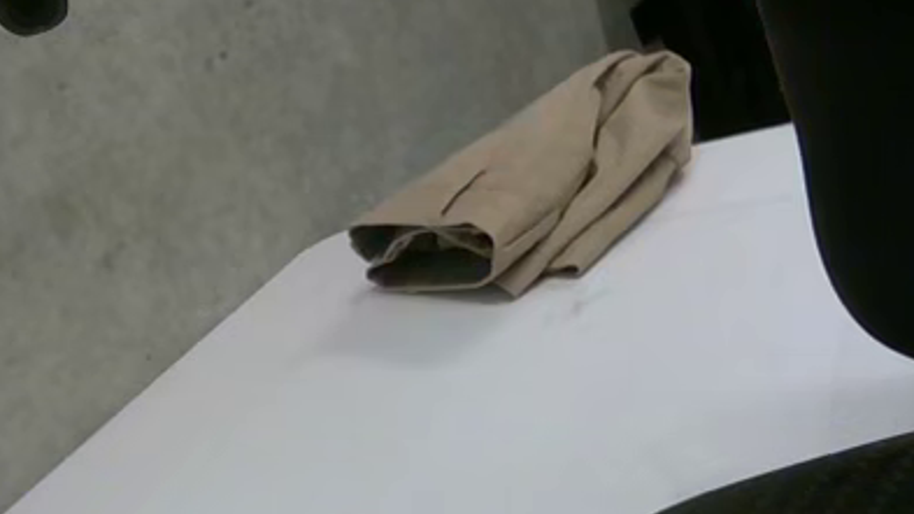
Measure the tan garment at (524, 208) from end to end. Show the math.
True size ~ 24.5 cm
Edge pixels: (404, 290), (689, 97)
Size in pixels = sqrt((689 - 404)**2 + (290 - 97)**2) = 344 px
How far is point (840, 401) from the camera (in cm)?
37.3
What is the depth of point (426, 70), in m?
1.177
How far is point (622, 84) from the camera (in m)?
0.646
